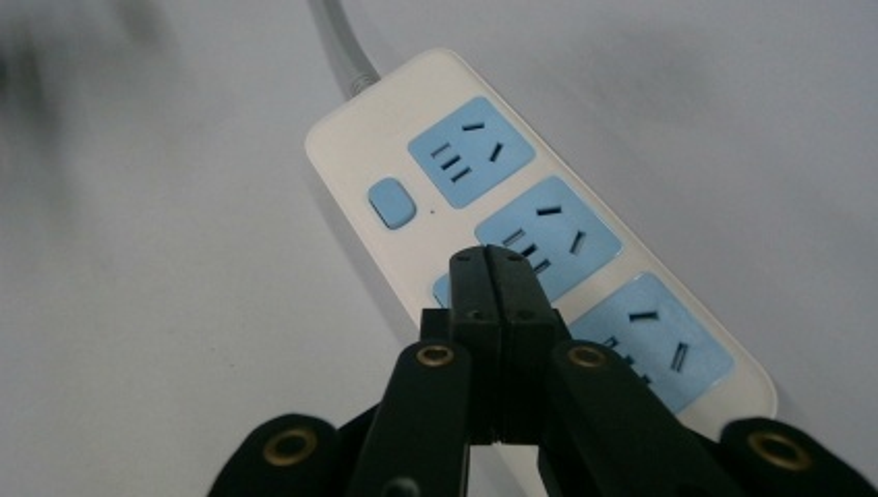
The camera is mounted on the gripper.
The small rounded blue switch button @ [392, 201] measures 0.5 inches across.
